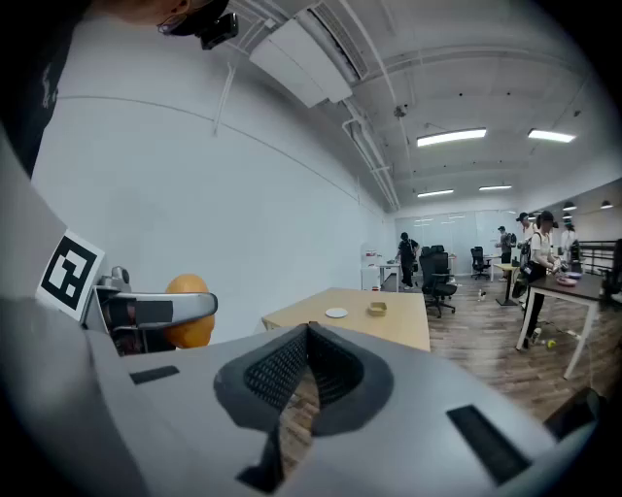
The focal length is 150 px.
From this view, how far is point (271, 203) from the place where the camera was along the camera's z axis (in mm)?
1061

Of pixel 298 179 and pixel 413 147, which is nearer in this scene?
pixel 298 179

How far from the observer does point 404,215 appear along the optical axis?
452.0 centimetres

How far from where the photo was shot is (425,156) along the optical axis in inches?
114.96

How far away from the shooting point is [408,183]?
14.038 ft

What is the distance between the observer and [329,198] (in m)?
1.754

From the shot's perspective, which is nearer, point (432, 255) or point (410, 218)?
point (432, 255)

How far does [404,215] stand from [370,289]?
3.588m

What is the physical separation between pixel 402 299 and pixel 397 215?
4585mm

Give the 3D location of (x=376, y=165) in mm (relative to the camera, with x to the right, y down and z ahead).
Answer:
(1213, -1562, 2354)

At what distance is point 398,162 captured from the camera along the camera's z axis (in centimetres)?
340.9

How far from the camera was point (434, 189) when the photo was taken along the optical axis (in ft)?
12.621

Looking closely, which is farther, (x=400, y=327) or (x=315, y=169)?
(x=315, y=169)

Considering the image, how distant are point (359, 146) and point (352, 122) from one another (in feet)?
1.181

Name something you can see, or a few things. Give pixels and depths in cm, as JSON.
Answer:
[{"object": "fruit", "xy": [190, 335], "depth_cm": 10.7}]

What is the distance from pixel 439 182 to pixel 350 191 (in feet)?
13.174

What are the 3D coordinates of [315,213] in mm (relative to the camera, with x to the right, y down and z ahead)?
(48, -387, 1502)

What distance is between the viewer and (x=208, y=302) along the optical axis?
120mm
